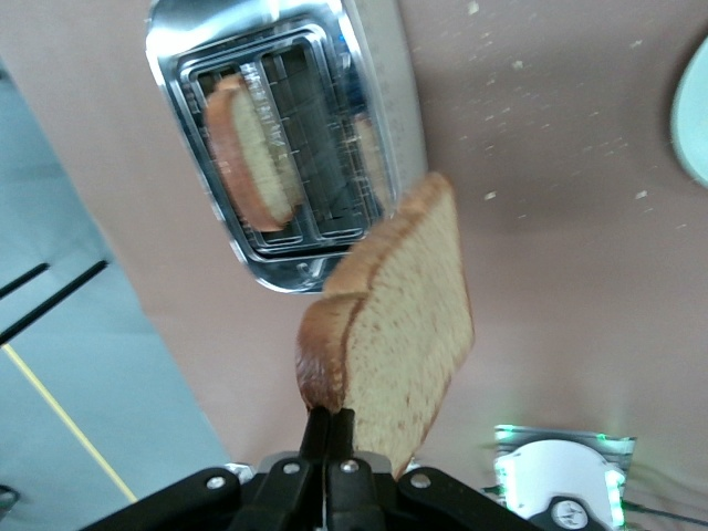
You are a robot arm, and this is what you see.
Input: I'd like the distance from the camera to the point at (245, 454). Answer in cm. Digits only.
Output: 93.5
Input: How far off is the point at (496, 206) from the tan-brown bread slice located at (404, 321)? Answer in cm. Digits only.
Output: 34.2
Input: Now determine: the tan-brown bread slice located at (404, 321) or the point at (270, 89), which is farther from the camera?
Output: point at (270, 89)
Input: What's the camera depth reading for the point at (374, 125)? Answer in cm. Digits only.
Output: 28.9
